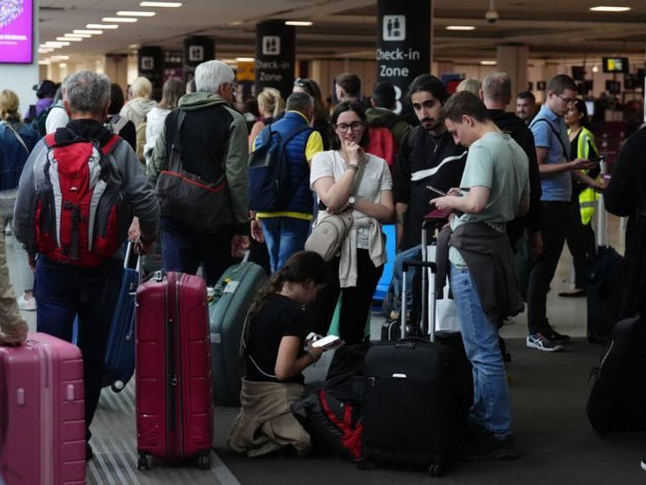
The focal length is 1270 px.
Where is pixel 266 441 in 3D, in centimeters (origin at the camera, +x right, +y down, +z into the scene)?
(-23, 83, 528)

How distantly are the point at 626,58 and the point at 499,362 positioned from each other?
34603 mm

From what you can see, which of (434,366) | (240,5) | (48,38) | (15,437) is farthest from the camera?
(48,38)

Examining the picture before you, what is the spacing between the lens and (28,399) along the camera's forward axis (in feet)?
13.4

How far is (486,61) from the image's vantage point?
46.9 metres

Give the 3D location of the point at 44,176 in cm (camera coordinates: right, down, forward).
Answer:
(-102, -24, 463)

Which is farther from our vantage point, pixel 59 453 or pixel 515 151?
pixel 515 151

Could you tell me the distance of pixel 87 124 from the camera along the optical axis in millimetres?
4809

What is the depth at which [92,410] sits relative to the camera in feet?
16.5

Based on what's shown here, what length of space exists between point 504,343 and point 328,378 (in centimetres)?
269

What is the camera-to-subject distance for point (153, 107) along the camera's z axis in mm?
10022

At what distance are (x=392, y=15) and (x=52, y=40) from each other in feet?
57.9

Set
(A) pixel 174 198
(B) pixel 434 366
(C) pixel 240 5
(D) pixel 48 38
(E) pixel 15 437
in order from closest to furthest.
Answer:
(E) pixel 15 437, (B) pixel 434 366, (A) pixel 174 198, (C) pixel 240 5, (D) pixel 48 38

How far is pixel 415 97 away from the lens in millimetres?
6447

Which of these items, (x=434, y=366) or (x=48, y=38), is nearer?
(x=434, y=366)

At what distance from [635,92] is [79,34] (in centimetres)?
2493

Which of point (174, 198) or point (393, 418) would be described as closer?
point (393, 418)

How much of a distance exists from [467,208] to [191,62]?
26.1 metres

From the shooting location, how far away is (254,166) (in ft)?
25.0

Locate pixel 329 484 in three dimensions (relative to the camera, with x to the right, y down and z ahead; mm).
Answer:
(23, 928, 4859)

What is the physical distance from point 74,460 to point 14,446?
21 centimetres

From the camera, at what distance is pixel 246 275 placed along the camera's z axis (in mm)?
6357

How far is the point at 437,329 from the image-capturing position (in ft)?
17.9
